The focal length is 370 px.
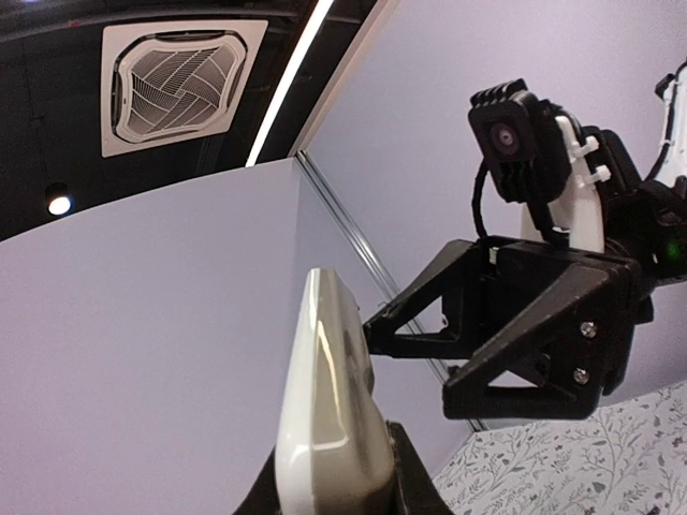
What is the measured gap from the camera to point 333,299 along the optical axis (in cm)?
12.7

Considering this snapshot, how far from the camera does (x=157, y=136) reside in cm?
209.6

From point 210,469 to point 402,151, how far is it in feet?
2.589

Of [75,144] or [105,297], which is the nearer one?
[105,297]

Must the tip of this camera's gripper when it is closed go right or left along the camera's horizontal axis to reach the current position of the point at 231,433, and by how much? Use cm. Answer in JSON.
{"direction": "left", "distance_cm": 21.7}

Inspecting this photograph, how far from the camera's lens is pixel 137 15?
1.344m

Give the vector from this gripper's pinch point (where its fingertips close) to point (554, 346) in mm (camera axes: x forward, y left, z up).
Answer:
(36, -87, 14)

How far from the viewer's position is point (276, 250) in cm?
89.9

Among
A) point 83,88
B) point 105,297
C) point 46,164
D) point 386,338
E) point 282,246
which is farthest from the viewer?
point 46,164

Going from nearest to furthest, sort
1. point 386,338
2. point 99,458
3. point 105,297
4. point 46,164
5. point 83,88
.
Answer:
point 386,338 → point 99,458 → point 105,297 → point 83,88 → point 46,164

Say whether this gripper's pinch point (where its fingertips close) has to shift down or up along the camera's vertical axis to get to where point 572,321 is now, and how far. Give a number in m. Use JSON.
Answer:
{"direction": "up", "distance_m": 0.027}

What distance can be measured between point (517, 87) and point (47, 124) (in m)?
2.378

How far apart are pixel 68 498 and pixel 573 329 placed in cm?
78.5

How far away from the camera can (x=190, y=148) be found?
8.732ft

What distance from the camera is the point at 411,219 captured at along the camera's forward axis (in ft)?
2.822

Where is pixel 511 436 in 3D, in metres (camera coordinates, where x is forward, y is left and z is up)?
(0.701, -0.388, -0.416)

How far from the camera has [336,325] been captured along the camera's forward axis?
4.08 inches

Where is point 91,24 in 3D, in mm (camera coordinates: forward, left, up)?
(1241, 1199, 1104)

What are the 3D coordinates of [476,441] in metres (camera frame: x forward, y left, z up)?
(0.792, -0.339, -0.471)

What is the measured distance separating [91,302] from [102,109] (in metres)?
1.551

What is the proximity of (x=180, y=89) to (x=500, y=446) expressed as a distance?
224.9 centimetres

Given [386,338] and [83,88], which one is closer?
[386,338]

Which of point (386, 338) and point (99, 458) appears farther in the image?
point (99, 458)

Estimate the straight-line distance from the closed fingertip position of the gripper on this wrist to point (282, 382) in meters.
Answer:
0.702

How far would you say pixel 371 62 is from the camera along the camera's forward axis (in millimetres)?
779

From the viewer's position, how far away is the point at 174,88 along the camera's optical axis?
1.833 meters

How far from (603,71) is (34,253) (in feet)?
3.771
